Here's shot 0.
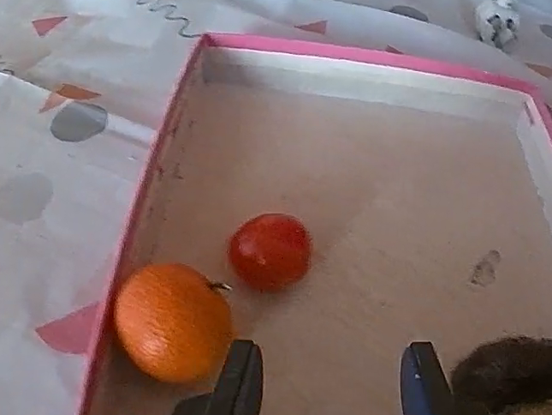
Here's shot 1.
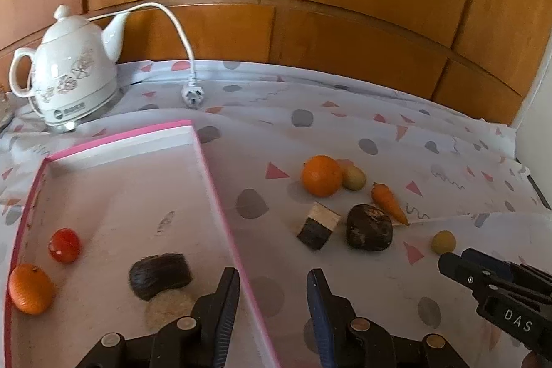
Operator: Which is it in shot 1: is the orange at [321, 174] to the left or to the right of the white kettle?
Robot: Right.
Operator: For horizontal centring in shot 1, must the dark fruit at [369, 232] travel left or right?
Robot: Left.
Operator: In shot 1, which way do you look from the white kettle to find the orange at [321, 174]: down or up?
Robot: Down.
